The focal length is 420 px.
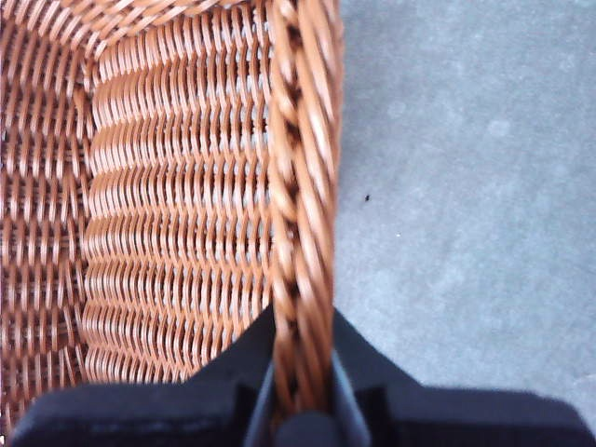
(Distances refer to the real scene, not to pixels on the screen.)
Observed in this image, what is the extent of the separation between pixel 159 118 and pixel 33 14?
9.2cm

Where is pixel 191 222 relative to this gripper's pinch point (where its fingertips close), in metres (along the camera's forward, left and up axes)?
(0.065, 0.054, 0.026)

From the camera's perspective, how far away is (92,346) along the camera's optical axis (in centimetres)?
23.7

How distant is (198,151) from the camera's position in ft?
0.65

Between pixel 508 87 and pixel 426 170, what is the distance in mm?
63

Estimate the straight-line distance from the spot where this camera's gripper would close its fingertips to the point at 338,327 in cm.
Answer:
2.8

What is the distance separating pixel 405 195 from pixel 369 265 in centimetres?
4.9

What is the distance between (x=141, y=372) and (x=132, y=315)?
29mm

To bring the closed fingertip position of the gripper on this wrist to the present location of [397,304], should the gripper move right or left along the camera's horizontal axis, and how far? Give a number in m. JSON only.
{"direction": "right", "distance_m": 0.055}

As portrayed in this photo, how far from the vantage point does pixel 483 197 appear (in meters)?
0.23

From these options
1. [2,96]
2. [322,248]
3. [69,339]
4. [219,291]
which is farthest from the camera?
[69,339]

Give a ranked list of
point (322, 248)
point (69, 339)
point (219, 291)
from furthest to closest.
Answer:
point (69, 339)
point (219, 291)
point (322, 248)

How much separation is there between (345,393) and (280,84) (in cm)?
6.4

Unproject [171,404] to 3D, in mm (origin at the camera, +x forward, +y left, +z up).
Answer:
(54, 17, -24)

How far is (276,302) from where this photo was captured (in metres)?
0.09

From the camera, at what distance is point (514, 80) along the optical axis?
0.23 meters

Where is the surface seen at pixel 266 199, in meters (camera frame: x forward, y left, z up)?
(0.178, 0.016, 0.010)

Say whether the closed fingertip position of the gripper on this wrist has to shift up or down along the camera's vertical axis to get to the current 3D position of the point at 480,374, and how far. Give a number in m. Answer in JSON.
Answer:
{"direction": "down", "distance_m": 0.056}

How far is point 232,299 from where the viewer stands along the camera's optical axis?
18.4cm

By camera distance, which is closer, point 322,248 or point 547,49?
point 322,248

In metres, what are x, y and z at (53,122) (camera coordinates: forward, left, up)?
(0.242, 0.144, 0.057)

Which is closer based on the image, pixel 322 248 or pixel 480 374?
pixel 322 248

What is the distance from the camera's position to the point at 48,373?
23.5cm

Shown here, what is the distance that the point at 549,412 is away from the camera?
0.06 metres

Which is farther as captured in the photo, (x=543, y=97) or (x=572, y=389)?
(x=543, y=97)

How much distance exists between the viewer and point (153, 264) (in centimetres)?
21.3

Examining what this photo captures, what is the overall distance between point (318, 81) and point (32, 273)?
21.7cm
